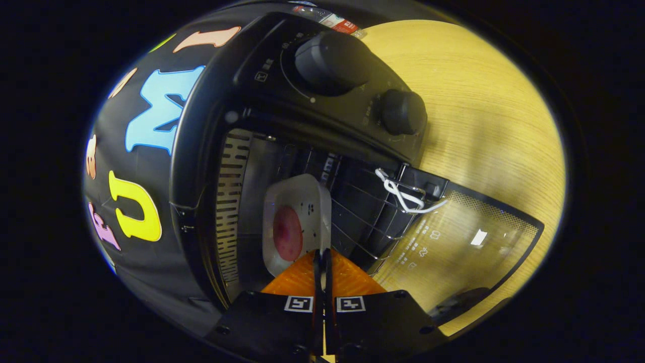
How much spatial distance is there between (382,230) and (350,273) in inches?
2.34

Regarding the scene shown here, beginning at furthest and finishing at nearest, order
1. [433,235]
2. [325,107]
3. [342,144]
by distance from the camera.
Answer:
[433,235] → [342,144] → [325,107]

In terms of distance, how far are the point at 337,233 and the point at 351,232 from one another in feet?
0.068

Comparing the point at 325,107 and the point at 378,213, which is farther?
the point at 378,213

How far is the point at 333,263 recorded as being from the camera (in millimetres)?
110

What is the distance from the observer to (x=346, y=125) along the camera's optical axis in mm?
70

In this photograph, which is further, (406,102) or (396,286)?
(396,286)

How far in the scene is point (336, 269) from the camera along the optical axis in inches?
4.00

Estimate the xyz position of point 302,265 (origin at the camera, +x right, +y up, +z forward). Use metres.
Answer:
(-0.019, -0.071, 0.107)

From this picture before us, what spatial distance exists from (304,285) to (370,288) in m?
0.040

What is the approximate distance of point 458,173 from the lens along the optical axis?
10.6cm

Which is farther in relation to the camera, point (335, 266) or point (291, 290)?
point (335, 266)

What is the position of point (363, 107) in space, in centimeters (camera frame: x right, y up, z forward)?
(1.8, 4.4, 7.1)

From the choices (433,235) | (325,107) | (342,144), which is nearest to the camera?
(325,107)

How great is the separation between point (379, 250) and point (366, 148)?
0.360ft

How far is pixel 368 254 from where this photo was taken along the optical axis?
0.473 ft

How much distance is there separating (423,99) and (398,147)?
0.350 ft

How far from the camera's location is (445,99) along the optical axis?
113 millimetres

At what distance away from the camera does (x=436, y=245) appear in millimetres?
109

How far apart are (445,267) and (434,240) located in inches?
1.40

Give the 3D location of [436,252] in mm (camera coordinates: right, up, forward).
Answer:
(97, -70, 106)

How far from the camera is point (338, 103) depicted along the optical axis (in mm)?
62

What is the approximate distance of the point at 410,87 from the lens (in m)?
0.149
